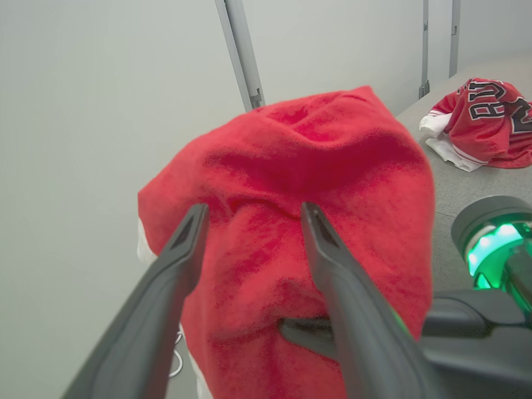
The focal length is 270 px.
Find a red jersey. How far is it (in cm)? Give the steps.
Position in the image: (495, 124)
Edges: (469, 172), (505, 82)
Size in pixels = sqrt((505 - 469)**2 + (172 - 82)**2) = 97 px
Actual size ~ 13.2 cm
Distance from the camera = focal length * actual size / size in pixels = 270 * 13.2 / 97 = 36.7 cm
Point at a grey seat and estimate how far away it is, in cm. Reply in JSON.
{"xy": [489, 183], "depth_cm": 38.6}
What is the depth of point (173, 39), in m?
0.548
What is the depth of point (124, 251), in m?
0.574
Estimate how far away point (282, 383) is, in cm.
10.5
